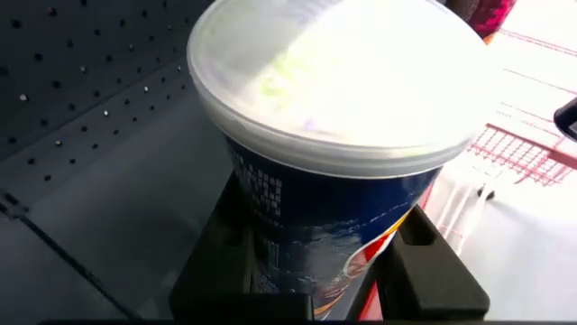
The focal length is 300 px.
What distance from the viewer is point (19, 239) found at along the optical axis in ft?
0.873

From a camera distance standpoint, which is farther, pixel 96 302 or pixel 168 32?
pixel 168 32

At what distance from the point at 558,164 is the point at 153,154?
0.870m

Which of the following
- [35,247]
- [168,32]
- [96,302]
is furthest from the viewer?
[168,32]

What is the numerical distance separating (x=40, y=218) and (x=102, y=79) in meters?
0.143

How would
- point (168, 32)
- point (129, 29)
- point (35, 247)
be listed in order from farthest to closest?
point (168, 32) > point (129, 29) > point (35, 247)

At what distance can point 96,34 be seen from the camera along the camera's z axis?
0.272 metres

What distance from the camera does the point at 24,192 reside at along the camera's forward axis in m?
0.275

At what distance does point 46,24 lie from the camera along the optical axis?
9.32 inches

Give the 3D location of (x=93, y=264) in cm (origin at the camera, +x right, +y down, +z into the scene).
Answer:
(-16.6, 8.1, 25.5)

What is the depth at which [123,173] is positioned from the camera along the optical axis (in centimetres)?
31.6

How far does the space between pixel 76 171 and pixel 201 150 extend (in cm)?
12.8

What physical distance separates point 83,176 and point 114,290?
13.6 centimetres

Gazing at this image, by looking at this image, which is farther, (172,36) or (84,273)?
(172,36)

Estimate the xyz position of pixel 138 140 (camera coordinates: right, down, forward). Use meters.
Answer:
(-0.173, -0.035, 0.346)

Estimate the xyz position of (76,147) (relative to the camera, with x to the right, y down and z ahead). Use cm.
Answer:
(-21.3, -2.3, 30.0)

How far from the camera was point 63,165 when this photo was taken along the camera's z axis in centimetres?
29.6

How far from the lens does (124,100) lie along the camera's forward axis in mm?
321

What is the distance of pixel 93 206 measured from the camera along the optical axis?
29.0cm

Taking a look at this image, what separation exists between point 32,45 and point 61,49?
2.0 centimetres

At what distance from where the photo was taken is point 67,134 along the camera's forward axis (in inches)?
11.28

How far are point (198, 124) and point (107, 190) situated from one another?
0.411 ft

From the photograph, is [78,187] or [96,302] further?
[78,187]
